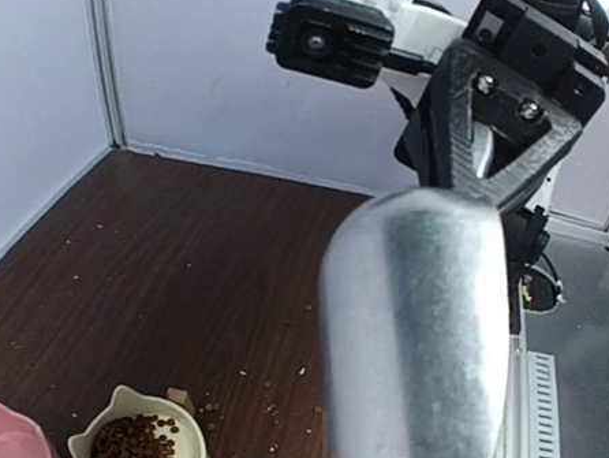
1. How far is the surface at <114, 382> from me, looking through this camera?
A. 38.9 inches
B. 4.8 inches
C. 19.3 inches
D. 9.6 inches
C
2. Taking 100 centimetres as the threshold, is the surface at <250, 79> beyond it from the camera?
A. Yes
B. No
B
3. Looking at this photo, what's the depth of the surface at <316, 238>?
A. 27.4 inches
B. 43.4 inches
A
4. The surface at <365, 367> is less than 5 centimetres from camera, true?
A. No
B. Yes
A
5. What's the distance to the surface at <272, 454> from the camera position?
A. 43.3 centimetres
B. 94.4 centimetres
A
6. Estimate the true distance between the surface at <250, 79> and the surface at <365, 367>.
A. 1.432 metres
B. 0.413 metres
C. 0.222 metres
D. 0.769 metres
D
